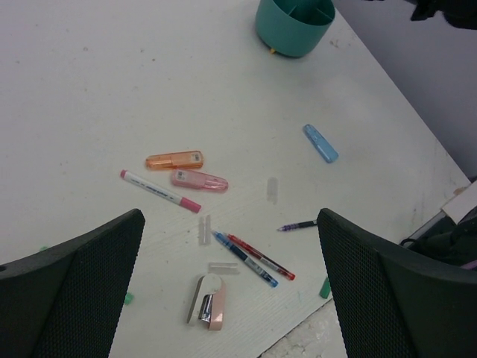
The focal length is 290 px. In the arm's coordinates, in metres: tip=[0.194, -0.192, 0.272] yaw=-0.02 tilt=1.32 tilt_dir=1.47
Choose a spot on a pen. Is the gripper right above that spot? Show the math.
Pen: pixel (220, 238)
Spot straight below the gripper: (175, 287)
Error right in the image ~ 0.057 m
Error up in the image ~ 0.068 m
Image right, in the arm's axes = (cos(yaw), sin(yaw)) = (cos(-0.02), sin(-0.02)) = (1.000, -0.020)
Image up, in the arm's axes = (-sin(yaw), cos(yaw)) = (0.020, 1.000)
Move = error right * image right + error up * image up = 0.057 * (1.000, -0.020) + 0.068 * (0.020, 1.000) = (0.058, 0.067) m
New position = tip + move = (0.194, -0.192) + (0.058, 0.067) = (0.252, -0.125) m
Distance to move = sqrt(0.058**2 + 0.067**2) = 0.089 m
Lined up (within 0.02 m)? 0.089 >= 0.02, so no
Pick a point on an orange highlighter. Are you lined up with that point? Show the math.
Orange highlighter: pixel (182, 159)
Spot straight below the gripper: (175, 287)
Error right in the image ~ -0.008 m (measured parallel to the ground, though from here the point appears right of the landing spot)
Error up in the image ~ 0.180 m
Image right, in the arm's axes = (cos(yaw), sin(yaw)) = (cos(-0.02), sin(-0.02)) = (1.000, -0.020)
Image up, in the arm's axes = (-sin(yaw), cos(yaw)) = (0.020, 1.000)
Move = error right * image right + error up * image up = -0.008 * (1.000, -0.020) + 0.180 * (0.020, 1.000) = (-0.004, 0.180) m
New position = tip + move = (0.194, -0.192) + (-0.004, 0.180) = (0.190, -0.012) m
Distance to move = sqrt((-0.004)**2 + 0.180**2) = 0.180 m
Lined up (within 0.02 m)? 0.180 >= 0.02, so no
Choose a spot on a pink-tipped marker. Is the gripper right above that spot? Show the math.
Pink-tipped marker: pixel (153, 188)
Spot straight below the gripper: (175, 287)
Error right in the image ~ -0.045 m
Error up in the image ~ 0.130 m
Image right, in the arm's axes = (cos(yaw), sin(yaw)) = (cos(-0.02), sin(-0.02)) = (1.000, -0.020)
Image up, in the arm's axes = (-sin(yaw), cos(yaw)) = (0.020, 1.000)
Move = error right * image right + error up * image up = -0.045 * (1.000, -0.020) + 0.130 * (0.020, 1.000) = (-0.042, 0.131) m
New position = tip + move = (0.194, -0.192) + (-0.042, 0.131) = (0.152, -0.061) m
Distance to move = sqrt((-0.042)**2 + 0.131**2) = 0.138 m
Lined up (within 0.02 m)? 0.138 >= 0.02, so no
